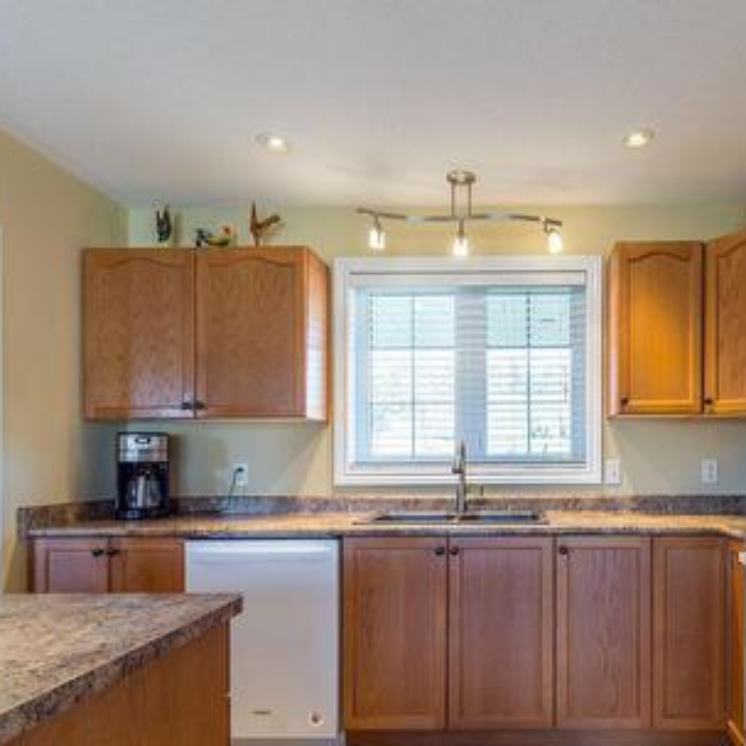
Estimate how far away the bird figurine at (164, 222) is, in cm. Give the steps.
Edges: (164, 205), (165, 244)
Physical size ≈ 18.6 cm
Size in the image = √((165 − 164)² + (244 − 205)²) = 39 px
Focal length ≈ 730 px
Depth = focal length × physical size ÷ size in the image = 730 × 18.6 ÷ 39 = 348.2 cm
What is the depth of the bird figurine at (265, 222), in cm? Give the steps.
Edges: (254, 201), (254, 245)
Physical size ≈ 20.3 cm
Size in the image = 245 − 201 = 44 px
Depth = focal length × physical size ÷ size in the image = 730 × 20.3 ÷ 44 = 336.8 cm
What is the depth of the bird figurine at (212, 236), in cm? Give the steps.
Edges: (194, 236), (236, 236)
Physical size ≈ 19.2 cm
Size in the image = 236 − 194 = 42 px
Depth = focal length × physical size ÷ size in the image = 730 × 19.2 ÷ 42 = 333.7 cm
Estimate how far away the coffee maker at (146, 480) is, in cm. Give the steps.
Edges: (143, 431), (143, 518)
Physical size ≈ 38.4 cm
Size in the image = 518 − 431 = 87 px
Depth = focal length × physical size ÷ size in the image = 730 × 38.4 ÷ 87 = 322.2 cm
